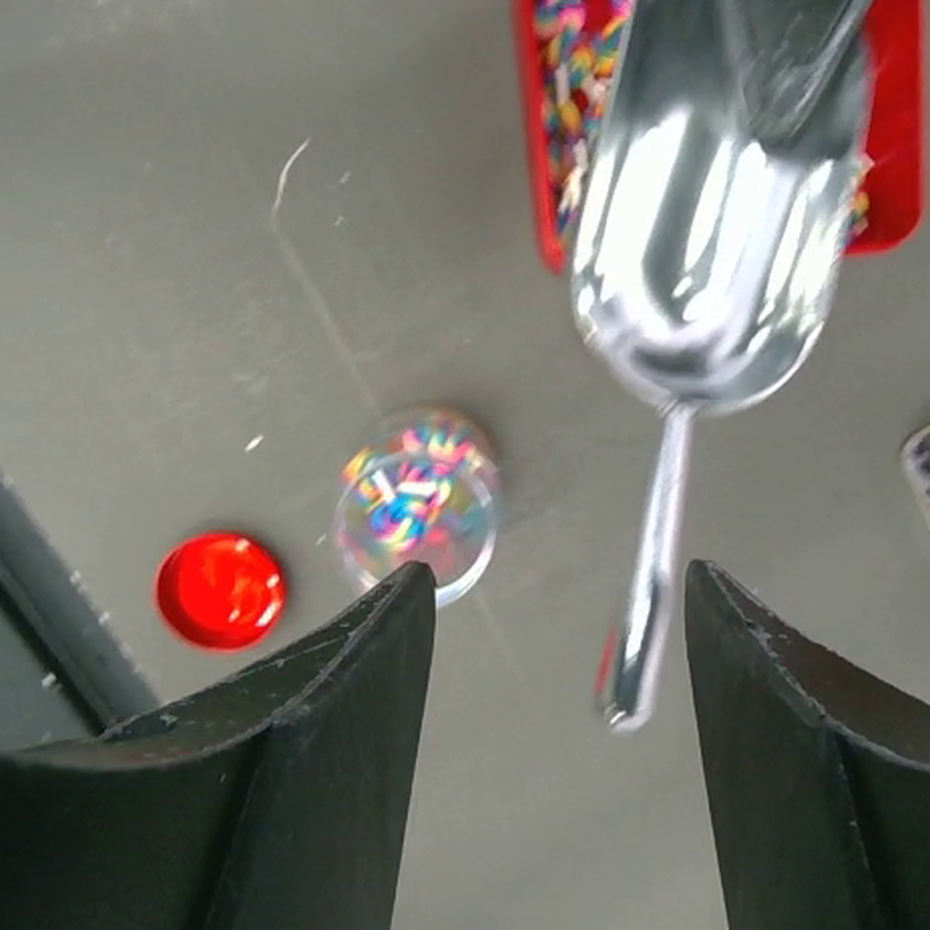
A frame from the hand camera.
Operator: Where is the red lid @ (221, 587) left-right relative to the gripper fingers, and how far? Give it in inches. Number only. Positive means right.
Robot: -7.4
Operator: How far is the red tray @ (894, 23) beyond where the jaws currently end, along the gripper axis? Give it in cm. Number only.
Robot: 33.2
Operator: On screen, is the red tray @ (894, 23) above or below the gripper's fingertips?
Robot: above
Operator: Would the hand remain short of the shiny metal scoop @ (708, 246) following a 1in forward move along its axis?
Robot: yes
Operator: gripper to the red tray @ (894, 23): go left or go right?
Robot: right
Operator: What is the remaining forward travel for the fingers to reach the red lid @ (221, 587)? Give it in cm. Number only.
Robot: 14.4
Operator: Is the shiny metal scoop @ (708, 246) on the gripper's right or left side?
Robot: right
